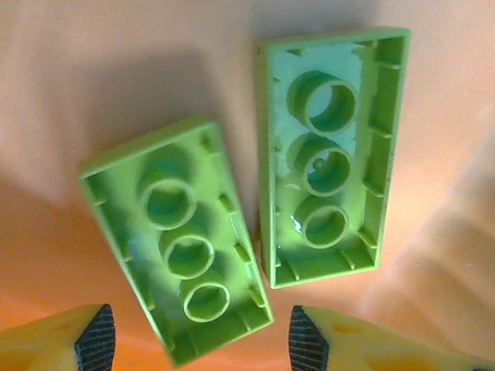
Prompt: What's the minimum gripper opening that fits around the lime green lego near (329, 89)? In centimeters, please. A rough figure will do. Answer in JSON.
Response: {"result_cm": 3}

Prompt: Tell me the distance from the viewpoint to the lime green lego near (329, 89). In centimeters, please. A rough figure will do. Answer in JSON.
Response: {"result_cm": 9}

